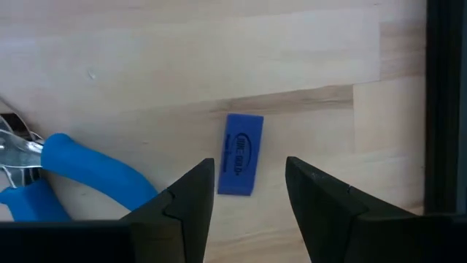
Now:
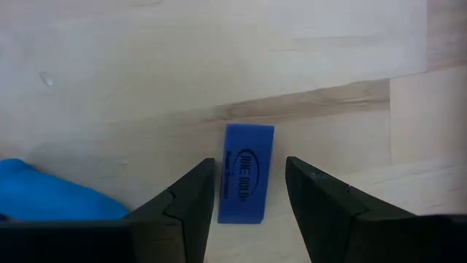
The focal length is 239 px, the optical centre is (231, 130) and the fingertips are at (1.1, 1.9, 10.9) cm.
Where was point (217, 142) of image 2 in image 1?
[219, 127]
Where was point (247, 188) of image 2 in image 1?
[241, 165]
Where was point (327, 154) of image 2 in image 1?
[304, 141]
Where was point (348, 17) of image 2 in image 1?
[320, 37]
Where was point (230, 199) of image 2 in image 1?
[227, 173]
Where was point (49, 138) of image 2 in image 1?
[88, 119]
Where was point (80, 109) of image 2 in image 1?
[114, 98]
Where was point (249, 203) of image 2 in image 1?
[242, 177]
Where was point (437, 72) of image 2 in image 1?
[389, 81]
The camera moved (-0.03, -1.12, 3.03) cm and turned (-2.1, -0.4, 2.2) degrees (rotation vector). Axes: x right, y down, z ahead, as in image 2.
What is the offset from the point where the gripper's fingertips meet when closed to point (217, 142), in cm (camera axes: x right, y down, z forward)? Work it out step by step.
Match in image 1: (219, 127)
Lens distortion: small
Without the rotation = (219, 127) rotated by (2.1, 0.4, -2.2) degrees = (220, 119)
Disparity in y = 119 − 142 = -23 px
Pixels from centre = 119 − 130 = -11 px
Depth = (focal length × move down − pixels from centre × move ahead) / disparity = (239 × (-1.12) − (-11) × 3.03) / (-23) = (-267.68 − (-33.33)) / (-23) = -234.35 / (-23) = 10.2 cm
Right of the camera = (x − centre x) × depth / focal length = (217 − 231) × 10.2 / 239 = -0.6 cm
Down from the camera = (y − centre y) × depth / focal length = (142 − 130) × 10.2 / 239 = 0.5 cm
From the fingertips = (right, down, depth) − fingertips = (-0.6, 0.5, 10.2) − (1.1, 1.9, 10.9) = (-1.7, -1.4, -0.7) cm
If I closed now, would that point be between the fingertips? maybe
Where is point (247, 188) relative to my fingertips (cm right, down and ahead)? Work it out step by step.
Match in image 1: (241, 165)
Lens distortion: small
Without the rotation = (241, 165) rotated by (2.1, 0.4, -2.2) degrees = (244, 156)
Disparity in y = 156 − 188 = -32 px
Pixels from centre = 156 − 130 = 26 px
Depth = (focal length × move down − pixels from centre × move ahead) / disparity = (239 × (-1.12) − 26 × 3.03) / (-32) = (-267.68 − 78.78) / (-32) = -346.46 / (-32) = 10.8 cm
Right of the camera = (x − centre x) × depth / focal length = (247 − 231) × 10.8 / 239 = 0.7 cm
Down from the camera = (y − centre y) × depth / focal length = (188 − 130) × 10.8 / 239 = 2.6 cm
From the fingertips = (right, down, depth) − fingertips = (0.7, 2.6, 10.8) − (1.1, 1.9, 10.9) = (-0.4, 0.7, -0.1) cm
If I closed now, would that point be between the fingertips? yes
